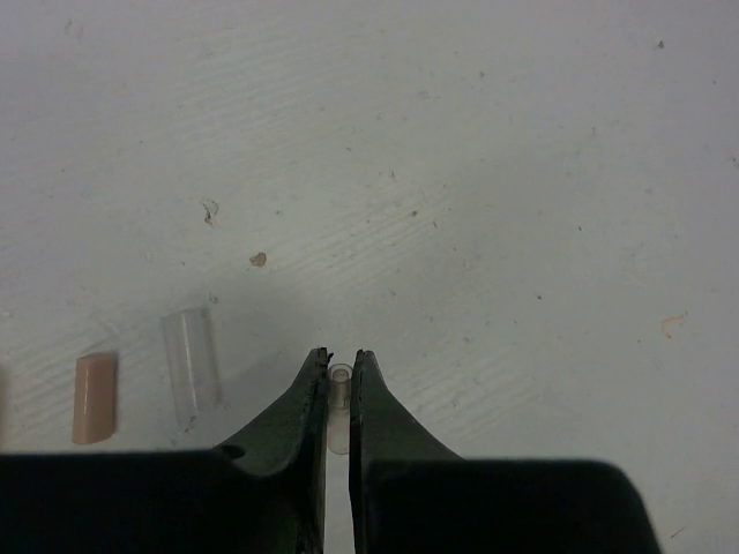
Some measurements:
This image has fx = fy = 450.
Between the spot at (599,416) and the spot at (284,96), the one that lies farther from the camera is the spot at (599,416).
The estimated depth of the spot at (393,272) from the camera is 200 mm.
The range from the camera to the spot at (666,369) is 236 mm.
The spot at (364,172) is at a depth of 198 mm.
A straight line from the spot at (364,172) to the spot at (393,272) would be 46 mm long.
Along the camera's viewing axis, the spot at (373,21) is 202 mm out.
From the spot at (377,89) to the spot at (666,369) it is 206 mm.
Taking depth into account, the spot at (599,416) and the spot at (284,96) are 213 mm apart.
